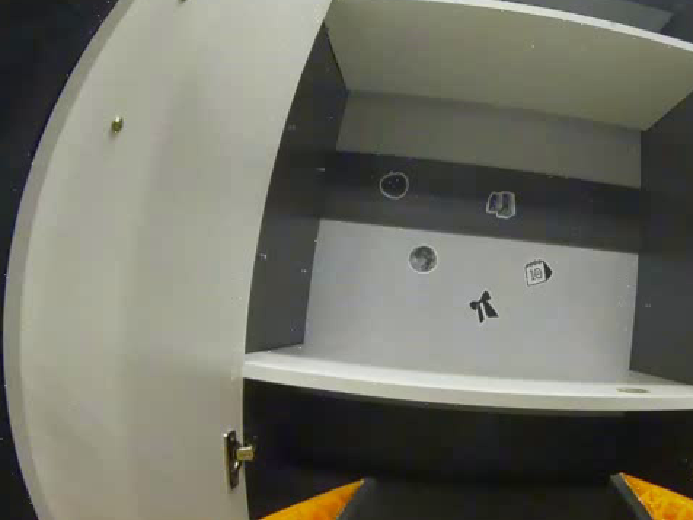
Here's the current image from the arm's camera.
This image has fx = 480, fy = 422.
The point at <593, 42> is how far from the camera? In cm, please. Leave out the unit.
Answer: 42.3
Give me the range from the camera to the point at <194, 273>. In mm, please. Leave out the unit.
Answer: 300
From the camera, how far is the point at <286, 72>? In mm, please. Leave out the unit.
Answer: 392
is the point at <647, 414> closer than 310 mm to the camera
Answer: nope
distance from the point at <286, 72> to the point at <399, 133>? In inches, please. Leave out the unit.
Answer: 11.7
